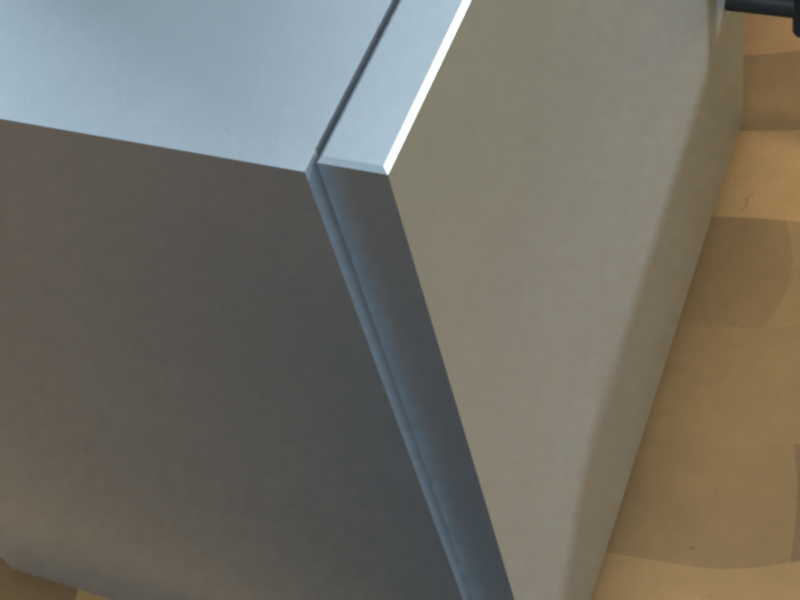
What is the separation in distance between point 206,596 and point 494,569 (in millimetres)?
146

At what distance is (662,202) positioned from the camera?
19.01 inches

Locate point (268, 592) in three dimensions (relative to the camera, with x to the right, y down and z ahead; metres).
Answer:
(-0.043, 0.096, 0.459)

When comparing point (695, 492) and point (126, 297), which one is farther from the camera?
point (695, 492)

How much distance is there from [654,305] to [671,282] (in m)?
0.027

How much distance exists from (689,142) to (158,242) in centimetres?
27.2

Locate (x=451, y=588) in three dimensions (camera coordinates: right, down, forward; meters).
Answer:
(0.015, 0.081, 0.394)

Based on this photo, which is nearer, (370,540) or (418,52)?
(418,52)

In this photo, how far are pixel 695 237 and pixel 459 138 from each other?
30.2 centimetres

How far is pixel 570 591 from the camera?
0.464m

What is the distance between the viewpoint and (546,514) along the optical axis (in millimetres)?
410

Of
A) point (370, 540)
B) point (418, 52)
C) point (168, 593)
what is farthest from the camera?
point (168, 593)

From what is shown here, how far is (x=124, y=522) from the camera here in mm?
453

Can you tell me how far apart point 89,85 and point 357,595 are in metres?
0.210

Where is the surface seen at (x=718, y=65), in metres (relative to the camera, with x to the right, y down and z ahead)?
(0.122, -0.090, 0.534)

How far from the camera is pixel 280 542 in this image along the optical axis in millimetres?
414

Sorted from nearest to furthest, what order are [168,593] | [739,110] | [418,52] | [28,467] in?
1. [418,52]
2. [28,467]
3. [168,593]
4. [739,110]

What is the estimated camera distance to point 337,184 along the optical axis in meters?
0.255

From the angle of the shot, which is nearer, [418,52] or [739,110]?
[418,52]

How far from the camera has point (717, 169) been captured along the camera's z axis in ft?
1.897

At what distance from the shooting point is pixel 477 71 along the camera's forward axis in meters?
0.280

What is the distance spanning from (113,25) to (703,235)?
0.348 m

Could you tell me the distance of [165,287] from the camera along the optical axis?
305 millimetres
